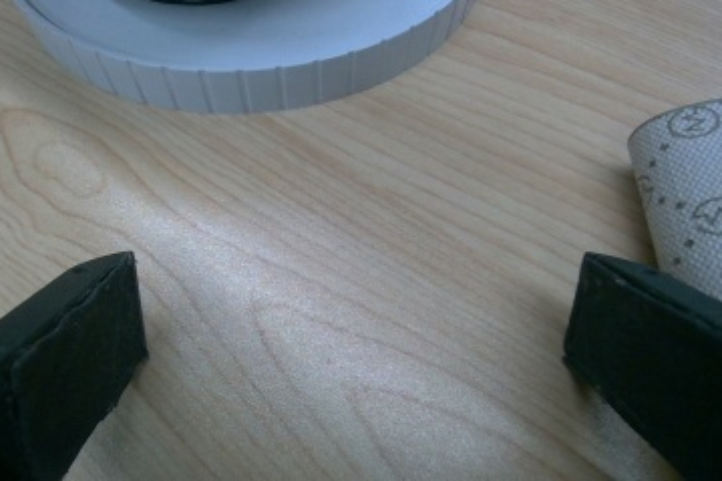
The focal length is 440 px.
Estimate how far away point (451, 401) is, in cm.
9.0
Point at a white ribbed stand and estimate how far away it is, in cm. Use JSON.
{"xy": [252, 53], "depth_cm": 11.8}
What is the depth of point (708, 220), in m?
0.087
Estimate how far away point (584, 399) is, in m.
0.090
